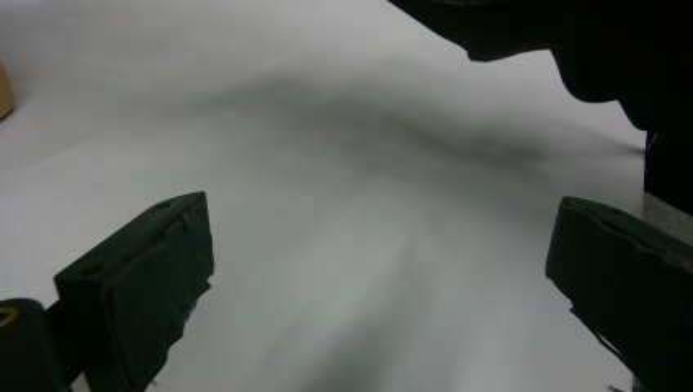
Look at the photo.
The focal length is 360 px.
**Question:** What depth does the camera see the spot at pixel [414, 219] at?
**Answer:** 18.4 cm.

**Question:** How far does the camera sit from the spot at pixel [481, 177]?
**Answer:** 22.0 cm.

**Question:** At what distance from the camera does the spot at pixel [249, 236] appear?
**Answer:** 15.5 cm.

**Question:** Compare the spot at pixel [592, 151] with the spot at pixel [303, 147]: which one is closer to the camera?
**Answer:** The spot at pixel [303, 147].

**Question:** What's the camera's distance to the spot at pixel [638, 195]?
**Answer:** 25.1 cm.

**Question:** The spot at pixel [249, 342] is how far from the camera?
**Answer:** 12.7 cm.

